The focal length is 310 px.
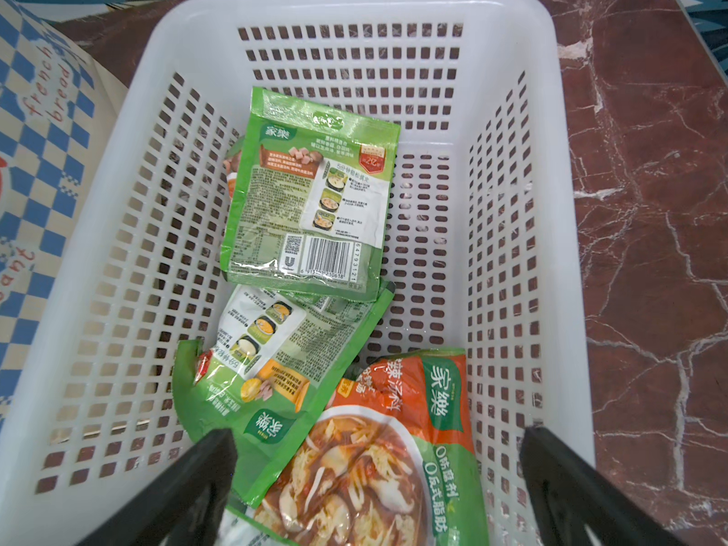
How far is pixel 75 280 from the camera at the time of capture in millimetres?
174

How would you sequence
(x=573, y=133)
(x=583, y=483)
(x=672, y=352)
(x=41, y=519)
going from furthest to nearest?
1. (x=573, y=133)
2. (x=672, y=352)
3. (x=41, y=519)
4. (x=583, y=483)

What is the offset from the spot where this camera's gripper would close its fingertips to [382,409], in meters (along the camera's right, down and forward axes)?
(0.008, 0.030, 0.097)

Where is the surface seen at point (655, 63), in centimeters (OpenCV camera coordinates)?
(28.0, -18.7, 28.0)

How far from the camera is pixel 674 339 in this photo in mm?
219

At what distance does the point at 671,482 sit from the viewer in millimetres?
198

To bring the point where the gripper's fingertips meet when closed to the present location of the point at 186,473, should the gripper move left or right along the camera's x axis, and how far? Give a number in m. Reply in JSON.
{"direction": "left", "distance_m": 0.048}

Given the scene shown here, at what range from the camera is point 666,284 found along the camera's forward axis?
230mm

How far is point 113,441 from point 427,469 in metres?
0.188

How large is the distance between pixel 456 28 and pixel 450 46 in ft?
0.034

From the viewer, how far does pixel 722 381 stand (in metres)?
0.209

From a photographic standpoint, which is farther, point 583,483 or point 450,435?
point 450,435

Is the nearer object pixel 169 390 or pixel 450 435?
pixel 450 435

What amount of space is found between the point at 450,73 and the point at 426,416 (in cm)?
22.9

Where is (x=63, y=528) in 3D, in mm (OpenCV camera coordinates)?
(-152, 121, 163)

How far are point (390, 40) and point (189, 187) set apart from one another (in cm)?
17.9

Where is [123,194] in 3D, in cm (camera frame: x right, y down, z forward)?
(-14.6, -4.5, 19.2)

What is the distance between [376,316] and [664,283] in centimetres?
22.7

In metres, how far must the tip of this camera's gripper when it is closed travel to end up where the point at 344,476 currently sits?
0.098

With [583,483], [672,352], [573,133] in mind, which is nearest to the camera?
[583,483]

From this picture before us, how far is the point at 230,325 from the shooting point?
0.229 meters

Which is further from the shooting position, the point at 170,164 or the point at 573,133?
the point at 573,133

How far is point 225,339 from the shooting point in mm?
224

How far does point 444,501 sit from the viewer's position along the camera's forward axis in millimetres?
159

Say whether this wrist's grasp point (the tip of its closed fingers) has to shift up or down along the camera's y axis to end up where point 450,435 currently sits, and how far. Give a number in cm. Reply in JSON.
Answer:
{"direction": "down", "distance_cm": 3.9}

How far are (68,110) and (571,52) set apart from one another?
1.369 feet

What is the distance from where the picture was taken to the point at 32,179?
0.559 feet
